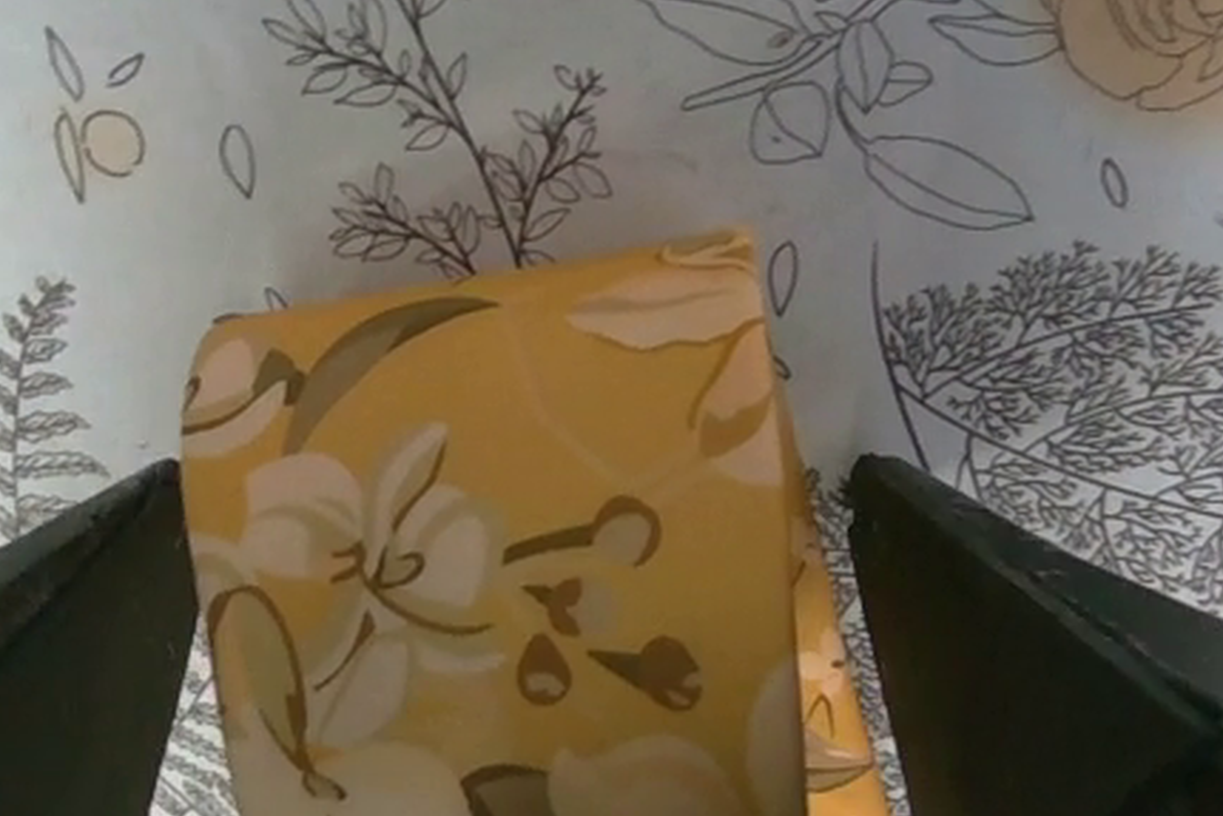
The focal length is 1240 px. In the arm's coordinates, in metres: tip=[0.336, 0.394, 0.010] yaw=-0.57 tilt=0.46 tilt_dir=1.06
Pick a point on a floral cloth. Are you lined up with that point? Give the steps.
Floral cloth: at (550, 749)
Spot straight below the gripper: (525, 480)
Gap right in the picture ≈ 0.004 m
Gap up in the picture ≈ 0.003 m
Picture right, in the arm's axes = (cos(yaw), sin(yaw)) = (cos(-0.57), sin(-0.57)) = (0.842, -0.540)
Picture up, in the arm's axes = (-sin(yaw), cos(yaw)) = (0.540, 0.842)
Move = gap right · picture right + gap up · picture up = 0.004 · (0.842, -0.540) + 0.003 · (0.540, 0.842) = (0.005, 0.000) m
New position = tip + move = (0.336, 0.394) + (0.005, 0.000) = (0.341, 0.394) m
Distance to move = √(0.005² + 0.000²) = 0.005 m
Lined up (within 0.02 m)? 0.005 < 0.02, so yes
